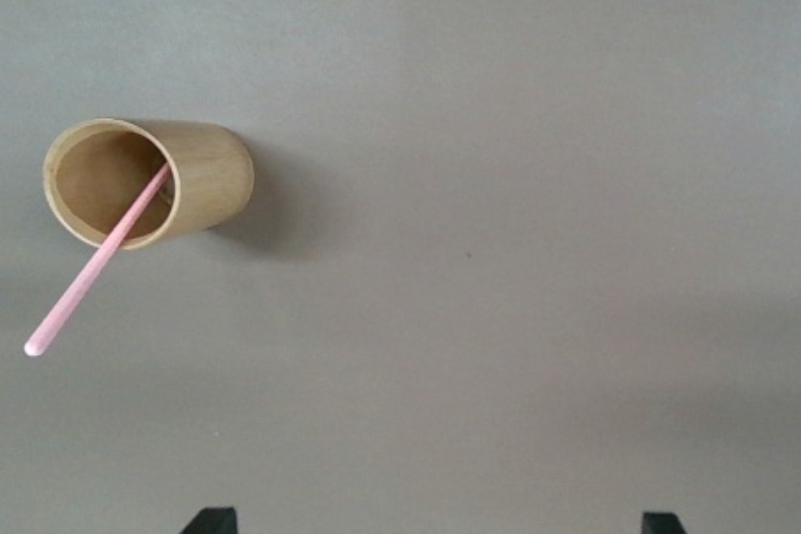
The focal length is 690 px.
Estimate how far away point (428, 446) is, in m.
0.572
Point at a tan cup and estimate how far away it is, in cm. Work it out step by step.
Position in the image: (101, 161)
Edges: (44, 181), (251, 187)
Size in pixels = sqrt((251 - 44)^2 + (187 - 181)^2) = 207 px
True size: about 13.6 cm
Depth = focal length * true size / size in pixels = 690 * 13.6 / 207 = 45.3 cm
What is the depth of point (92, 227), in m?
0.427
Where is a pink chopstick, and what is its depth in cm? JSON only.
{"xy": [46, 333], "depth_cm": 35.3}
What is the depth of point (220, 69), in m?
0.511
